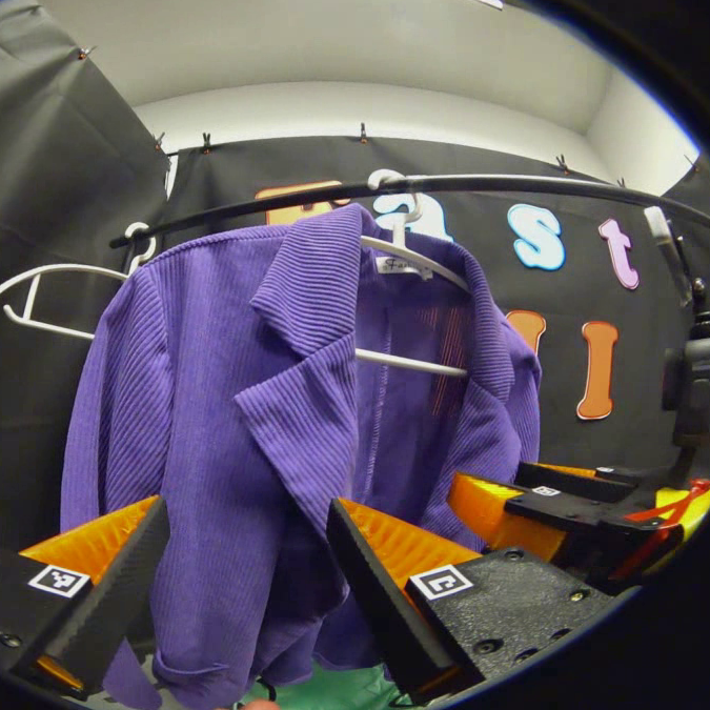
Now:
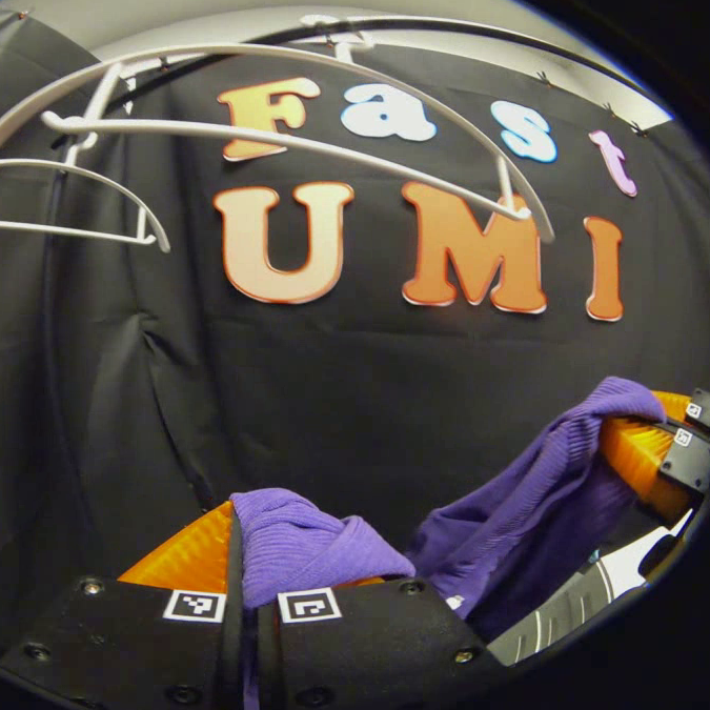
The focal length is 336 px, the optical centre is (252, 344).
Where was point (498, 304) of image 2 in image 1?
hidden
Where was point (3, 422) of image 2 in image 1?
[29, 490]
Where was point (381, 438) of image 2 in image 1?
hidden
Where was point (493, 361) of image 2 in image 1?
hidden
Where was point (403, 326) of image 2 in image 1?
hidden
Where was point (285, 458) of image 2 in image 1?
hidden
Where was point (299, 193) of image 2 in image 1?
hidden
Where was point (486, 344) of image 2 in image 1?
hidden
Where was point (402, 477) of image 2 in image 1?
hidden
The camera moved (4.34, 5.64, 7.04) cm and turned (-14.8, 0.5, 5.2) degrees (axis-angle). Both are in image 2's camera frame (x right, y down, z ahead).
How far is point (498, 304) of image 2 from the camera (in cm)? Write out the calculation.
Same point in image 1: hidden, so can't triangulate
Depth by eye ~ 56.6 cm
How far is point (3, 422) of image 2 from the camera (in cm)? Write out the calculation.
Same point in image 1: (29, 490)
Lens distortion: too large to triangulate
Depth by eye ~ 45.0 cm
